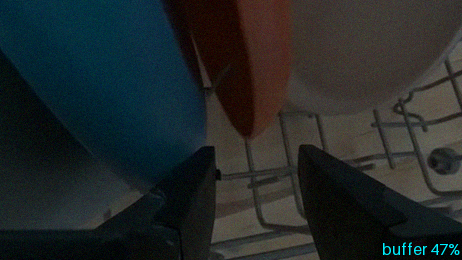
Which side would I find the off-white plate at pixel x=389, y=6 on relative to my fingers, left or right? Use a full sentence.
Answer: The off-white plate at pixel x=389, y=6 lies to the gripper's right.
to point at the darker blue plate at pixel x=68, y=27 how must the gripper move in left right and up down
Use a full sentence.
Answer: The alignment correction needed for the darker blue plate at pixel x=68, y=27 in the gripper frame is 0.042 metres left and 0.046 metres up.
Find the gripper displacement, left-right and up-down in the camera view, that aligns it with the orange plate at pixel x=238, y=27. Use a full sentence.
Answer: To aim the arm at the orange plate at pixel x=238, y=27, jog it 0.006 metres left and 0.040 metres up.
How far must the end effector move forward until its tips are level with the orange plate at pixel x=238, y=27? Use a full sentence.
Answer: In the gripper's forward direction, the gap from the tips to the orange plate at pixel x=238, y=27 measures 0.021 metres.
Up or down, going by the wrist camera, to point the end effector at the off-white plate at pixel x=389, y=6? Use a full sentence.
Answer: To aim directly at the off-white plate at pixel x=389, y=6, the end effector must shift, in its own camera frame, up.
